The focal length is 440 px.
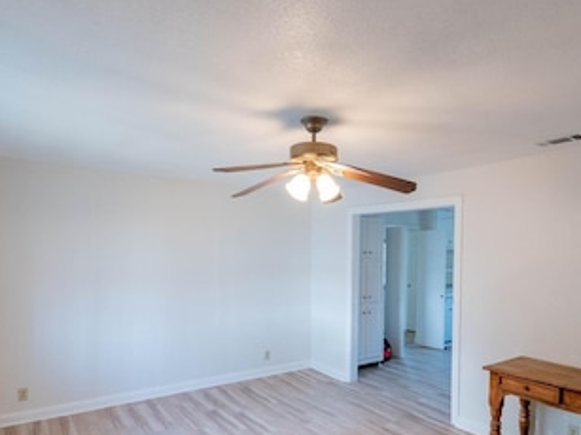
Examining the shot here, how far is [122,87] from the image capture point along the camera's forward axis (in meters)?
2.34

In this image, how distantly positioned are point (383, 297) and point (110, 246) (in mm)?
3649

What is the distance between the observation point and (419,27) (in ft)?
5.34

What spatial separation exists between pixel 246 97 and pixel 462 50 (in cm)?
107

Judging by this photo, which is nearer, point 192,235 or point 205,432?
point 205,432

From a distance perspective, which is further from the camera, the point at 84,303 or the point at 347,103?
the point at 84,303

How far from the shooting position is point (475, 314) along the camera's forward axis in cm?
363

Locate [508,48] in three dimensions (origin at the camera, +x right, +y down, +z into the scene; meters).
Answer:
(0.86, -0.65, 1.74)

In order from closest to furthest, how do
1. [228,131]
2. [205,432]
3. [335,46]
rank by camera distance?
[335,46]
[228,131]
[205,432]

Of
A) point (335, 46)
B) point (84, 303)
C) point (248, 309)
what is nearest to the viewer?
point (335, 46)

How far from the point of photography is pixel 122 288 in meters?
4.60

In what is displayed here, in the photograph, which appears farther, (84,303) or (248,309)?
(248,309)

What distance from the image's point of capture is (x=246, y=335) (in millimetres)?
5306

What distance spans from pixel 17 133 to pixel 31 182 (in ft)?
3.61

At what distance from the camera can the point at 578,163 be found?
120 inches

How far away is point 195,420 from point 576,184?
375cm

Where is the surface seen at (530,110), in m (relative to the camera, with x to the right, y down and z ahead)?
(1.33, -0.57, 2.38)

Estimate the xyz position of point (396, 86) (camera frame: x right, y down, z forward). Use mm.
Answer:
(520, -604, 2140)

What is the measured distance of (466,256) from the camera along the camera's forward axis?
3.77 metres

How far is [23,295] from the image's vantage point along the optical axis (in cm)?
416

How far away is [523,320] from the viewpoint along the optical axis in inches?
129

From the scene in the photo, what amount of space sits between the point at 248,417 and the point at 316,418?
0.65m

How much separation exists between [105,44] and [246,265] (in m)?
3.72
